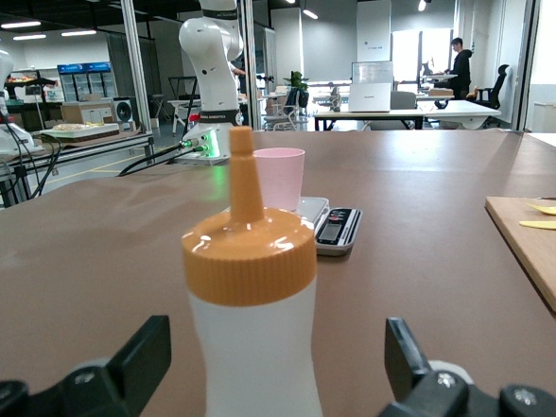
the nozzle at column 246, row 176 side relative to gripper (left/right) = left
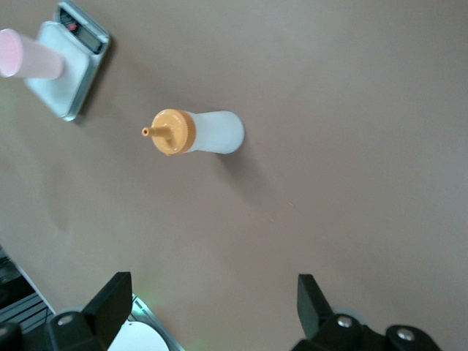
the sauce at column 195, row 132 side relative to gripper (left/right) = left
